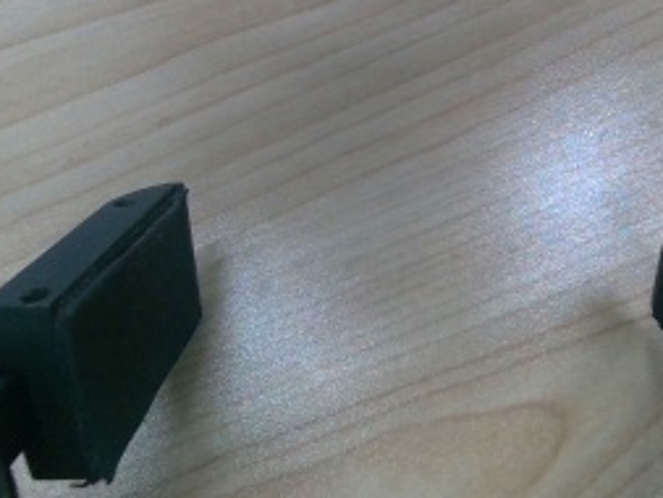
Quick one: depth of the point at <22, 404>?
6.8 centimetres

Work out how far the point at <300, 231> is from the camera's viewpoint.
11.1 centimetres

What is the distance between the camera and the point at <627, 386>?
9.8 centimetres

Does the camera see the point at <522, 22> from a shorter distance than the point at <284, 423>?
Nope

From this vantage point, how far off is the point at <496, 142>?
11.7 centimetres

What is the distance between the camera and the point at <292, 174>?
11.6 centimetres

